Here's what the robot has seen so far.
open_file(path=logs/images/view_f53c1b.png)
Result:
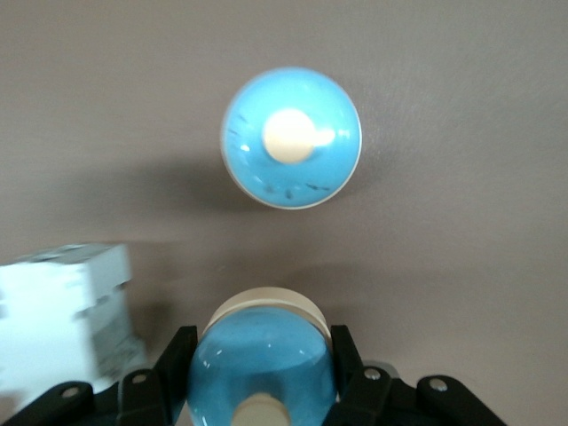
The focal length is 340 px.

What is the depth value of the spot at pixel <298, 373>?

12.1 cm

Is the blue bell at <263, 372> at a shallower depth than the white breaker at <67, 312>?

yes

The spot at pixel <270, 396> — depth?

11.7 cm

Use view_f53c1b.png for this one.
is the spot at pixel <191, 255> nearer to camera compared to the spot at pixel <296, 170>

no

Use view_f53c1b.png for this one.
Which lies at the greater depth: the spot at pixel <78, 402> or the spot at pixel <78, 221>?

the spot at pixel <78, 221>

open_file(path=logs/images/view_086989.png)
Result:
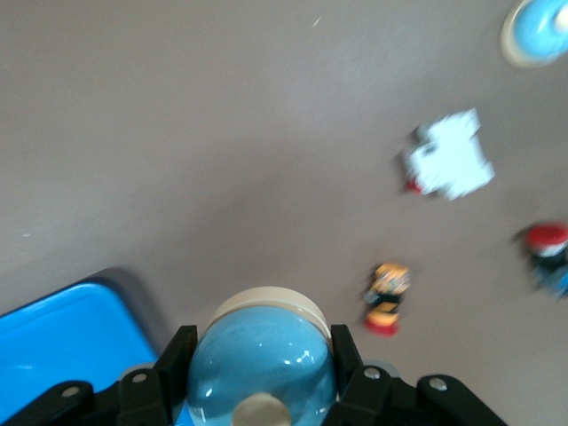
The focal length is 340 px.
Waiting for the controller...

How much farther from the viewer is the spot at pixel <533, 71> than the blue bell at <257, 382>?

23.3 cm

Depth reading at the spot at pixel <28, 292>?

41.7 cm

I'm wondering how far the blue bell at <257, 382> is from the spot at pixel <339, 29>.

33.7 cm

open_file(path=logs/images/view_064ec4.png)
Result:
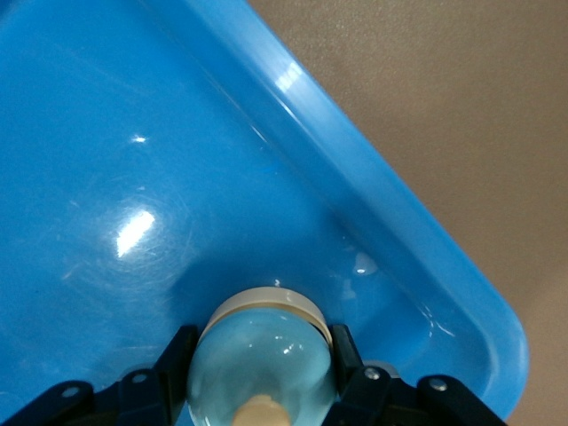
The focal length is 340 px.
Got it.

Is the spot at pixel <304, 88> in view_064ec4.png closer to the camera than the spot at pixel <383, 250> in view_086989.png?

yes

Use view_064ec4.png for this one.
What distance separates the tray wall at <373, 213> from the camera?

11.5 cm

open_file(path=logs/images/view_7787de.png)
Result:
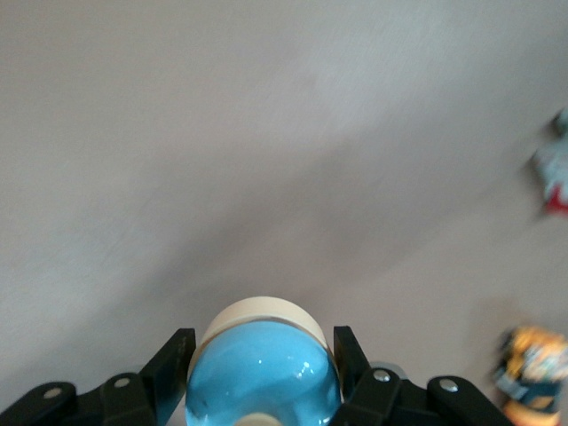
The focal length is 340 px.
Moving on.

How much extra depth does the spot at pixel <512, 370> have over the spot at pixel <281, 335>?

12.8 cm

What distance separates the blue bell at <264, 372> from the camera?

11.3 cm

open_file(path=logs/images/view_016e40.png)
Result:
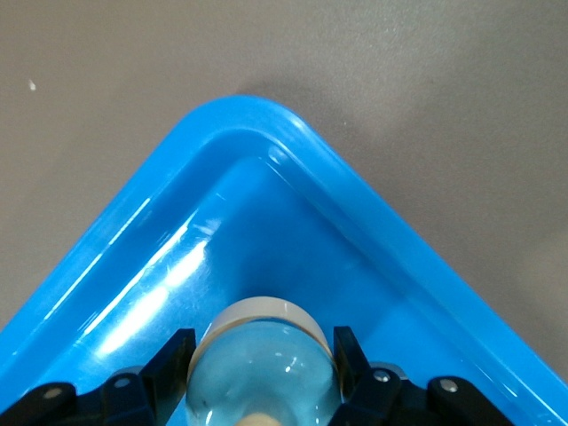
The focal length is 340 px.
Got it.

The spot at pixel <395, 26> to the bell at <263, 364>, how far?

14.9 cm

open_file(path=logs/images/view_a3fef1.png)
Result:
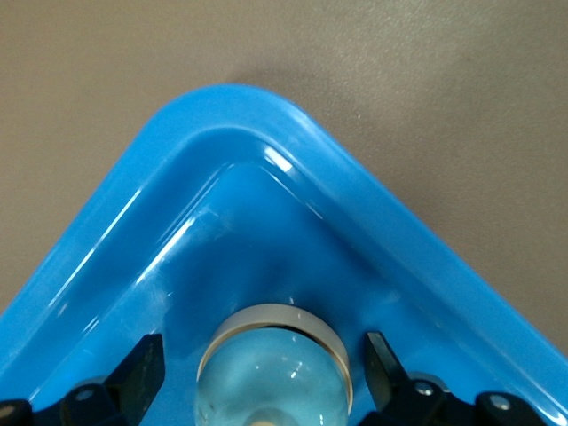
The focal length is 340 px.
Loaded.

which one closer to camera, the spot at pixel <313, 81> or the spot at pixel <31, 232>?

the spot at pixel <313, 81>

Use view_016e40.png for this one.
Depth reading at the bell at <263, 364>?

11.4 cm

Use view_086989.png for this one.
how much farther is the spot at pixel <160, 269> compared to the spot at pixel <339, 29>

6.7 cm

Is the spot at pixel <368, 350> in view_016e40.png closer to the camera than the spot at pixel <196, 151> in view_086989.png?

yes

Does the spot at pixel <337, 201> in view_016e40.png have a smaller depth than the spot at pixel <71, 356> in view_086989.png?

yes

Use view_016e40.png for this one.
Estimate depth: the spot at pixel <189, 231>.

16.8 cm

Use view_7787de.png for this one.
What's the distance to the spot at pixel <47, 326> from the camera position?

25.8 cm

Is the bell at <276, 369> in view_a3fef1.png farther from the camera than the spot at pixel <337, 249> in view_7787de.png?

no

